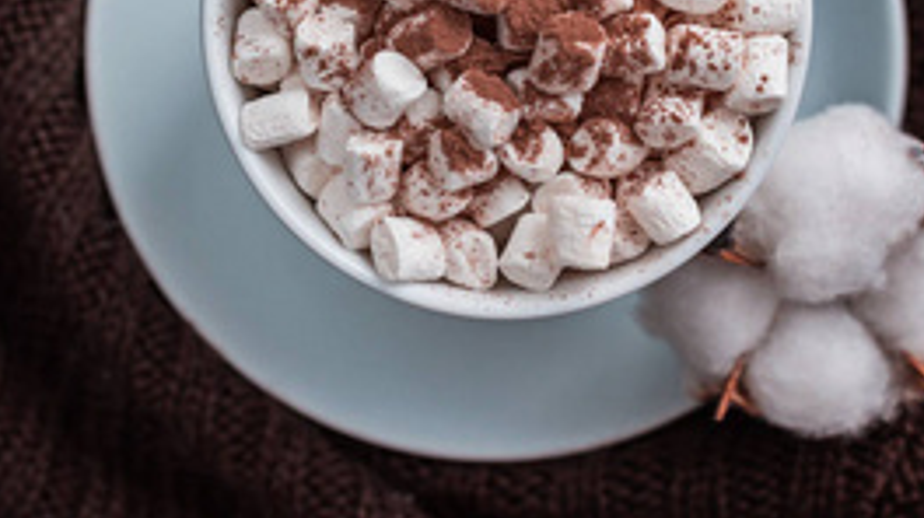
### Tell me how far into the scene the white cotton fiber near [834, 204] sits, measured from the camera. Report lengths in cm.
36.6cm

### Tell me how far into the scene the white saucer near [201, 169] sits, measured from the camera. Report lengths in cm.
40.1cm

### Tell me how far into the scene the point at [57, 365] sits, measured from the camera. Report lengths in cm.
43.7cm

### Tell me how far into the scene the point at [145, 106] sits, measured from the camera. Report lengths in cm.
39.9cm

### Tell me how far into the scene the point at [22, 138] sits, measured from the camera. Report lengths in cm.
41.4cm

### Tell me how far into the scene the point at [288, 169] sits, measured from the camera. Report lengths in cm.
35.6cm

